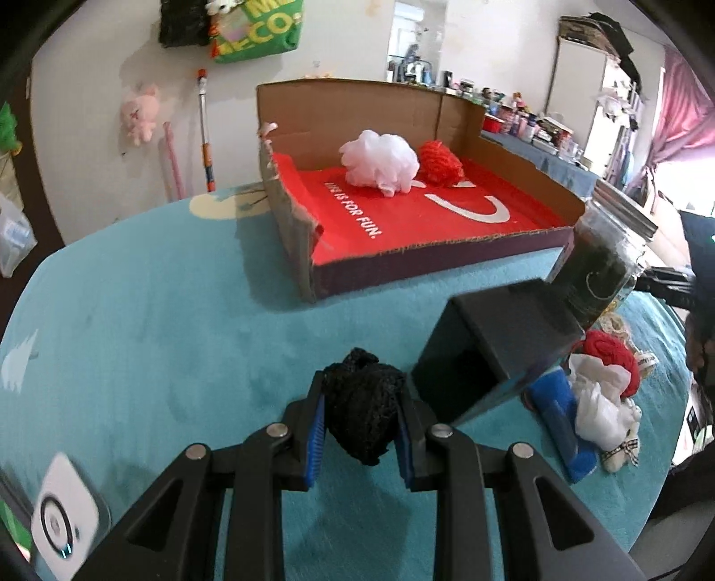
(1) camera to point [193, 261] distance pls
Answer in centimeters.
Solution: 21.0 cm
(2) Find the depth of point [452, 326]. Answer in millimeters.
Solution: 107 mm
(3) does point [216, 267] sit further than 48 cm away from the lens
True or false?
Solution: false
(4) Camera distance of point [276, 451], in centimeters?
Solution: 7.0 cm
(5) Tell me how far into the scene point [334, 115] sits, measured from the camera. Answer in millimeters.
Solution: 307 mm
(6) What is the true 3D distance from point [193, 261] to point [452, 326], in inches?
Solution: 8.5 in
